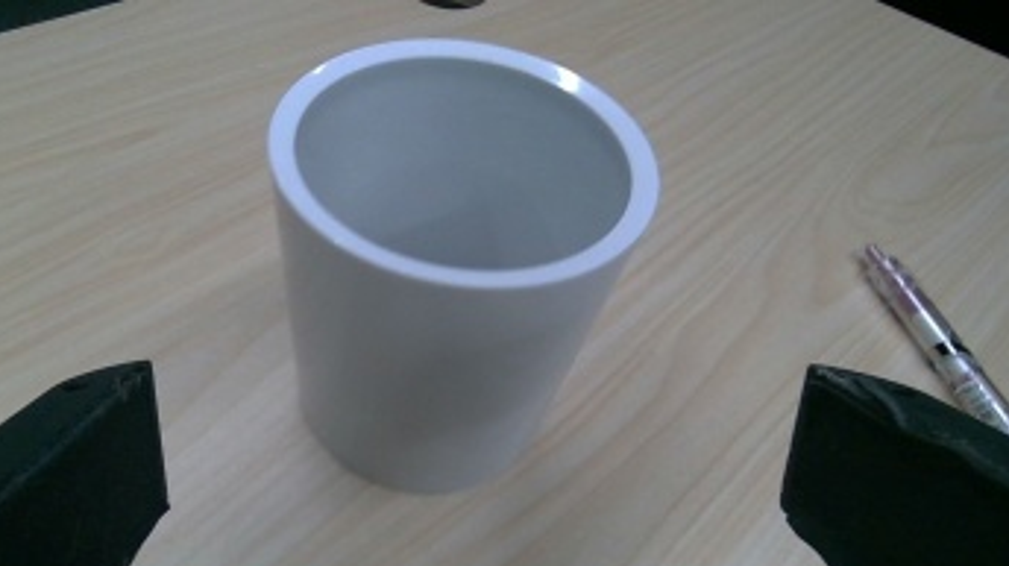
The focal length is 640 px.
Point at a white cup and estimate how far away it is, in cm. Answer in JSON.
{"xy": [464, 168], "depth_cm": 18.5}
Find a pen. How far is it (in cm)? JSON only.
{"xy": [954, 362], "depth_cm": 23.2}
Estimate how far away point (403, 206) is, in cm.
19.2
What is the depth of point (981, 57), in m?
0.396
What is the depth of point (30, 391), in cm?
20.2
